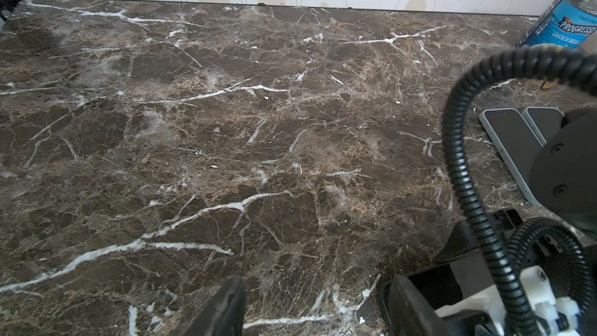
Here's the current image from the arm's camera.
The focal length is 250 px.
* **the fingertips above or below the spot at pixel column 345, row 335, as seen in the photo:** Above.
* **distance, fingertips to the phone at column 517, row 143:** 0.416 m.
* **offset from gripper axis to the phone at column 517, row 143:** Right by 0.309 m / down by 0.068 m.
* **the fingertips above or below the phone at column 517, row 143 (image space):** Below.
